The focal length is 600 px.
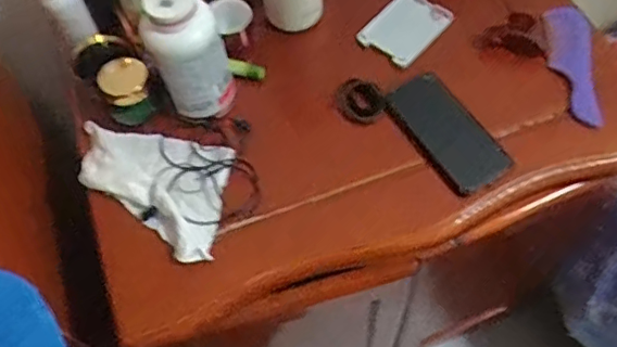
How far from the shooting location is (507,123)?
100.4 cm

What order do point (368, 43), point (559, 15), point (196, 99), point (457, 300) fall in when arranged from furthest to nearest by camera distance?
point (457, 300) → point (559, 15) → point (368, 43) → point (196, 99)

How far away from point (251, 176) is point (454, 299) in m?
0.721

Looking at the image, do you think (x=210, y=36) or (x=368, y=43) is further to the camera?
(x=368, y=43)

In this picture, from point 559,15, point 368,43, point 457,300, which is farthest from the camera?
point 457,300

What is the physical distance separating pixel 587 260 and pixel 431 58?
453 mm

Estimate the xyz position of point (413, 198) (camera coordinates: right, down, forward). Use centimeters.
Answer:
(12.9, 3.1, 74.2)

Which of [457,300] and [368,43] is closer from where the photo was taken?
[368,43]

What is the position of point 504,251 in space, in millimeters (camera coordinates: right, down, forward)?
(363, 144, 1115)

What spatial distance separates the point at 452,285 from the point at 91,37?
33.53 inches

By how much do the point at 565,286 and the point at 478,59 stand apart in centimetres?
46.2

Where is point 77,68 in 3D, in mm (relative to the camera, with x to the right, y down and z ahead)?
(-293, -133, 763)

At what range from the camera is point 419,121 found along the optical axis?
2.873ft

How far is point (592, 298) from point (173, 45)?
85.0 cm

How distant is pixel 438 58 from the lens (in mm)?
1102

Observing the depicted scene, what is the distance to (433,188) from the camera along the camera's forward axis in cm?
71.3

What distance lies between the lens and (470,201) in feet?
2.291

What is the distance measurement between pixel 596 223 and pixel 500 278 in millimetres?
253

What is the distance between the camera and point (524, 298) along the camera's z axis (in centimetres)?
119.3

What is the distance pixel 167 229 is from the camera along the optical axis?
69.1cm

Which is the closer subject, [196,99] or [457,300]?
[196,99]

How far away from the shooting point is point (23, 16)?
94.3cm

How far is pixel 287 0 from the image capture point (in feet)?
2.574
